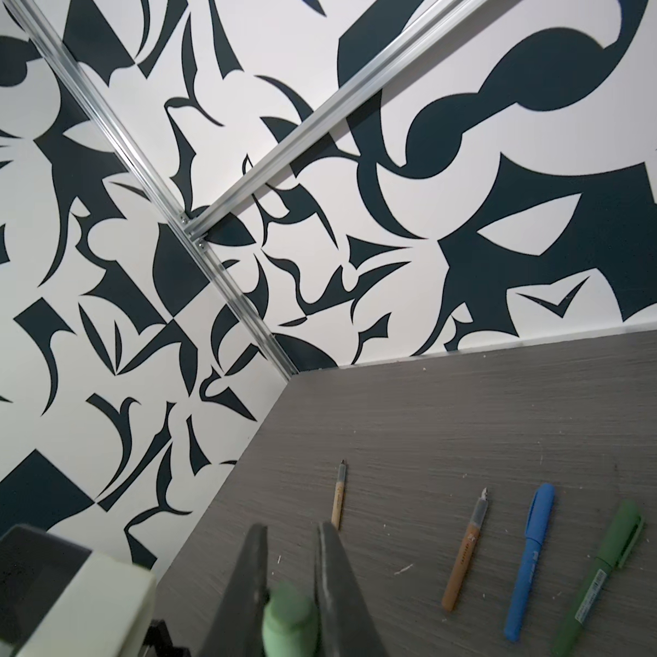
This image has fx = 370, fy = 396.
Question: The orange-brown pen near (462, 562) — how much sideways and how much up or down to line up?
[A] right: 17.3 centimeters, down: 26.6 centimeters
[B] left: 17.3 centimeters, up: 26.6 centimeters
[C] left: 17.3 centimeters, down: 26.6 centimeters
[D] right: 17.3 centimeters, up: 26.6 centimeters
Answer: A

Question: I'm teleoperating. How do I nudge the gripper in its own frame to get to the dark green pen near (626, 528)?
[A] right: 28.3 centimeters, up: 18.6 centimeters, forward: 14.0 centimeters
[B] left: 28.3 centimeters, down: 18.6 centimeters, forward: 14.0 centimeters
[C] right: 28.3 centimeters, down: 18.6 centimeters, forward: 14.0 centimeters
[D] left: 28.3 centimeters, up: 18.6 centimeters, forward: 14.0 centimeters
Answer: C

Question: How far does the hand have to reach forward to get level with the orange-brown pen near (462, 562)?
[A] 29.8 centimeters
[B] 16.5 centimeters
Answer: B

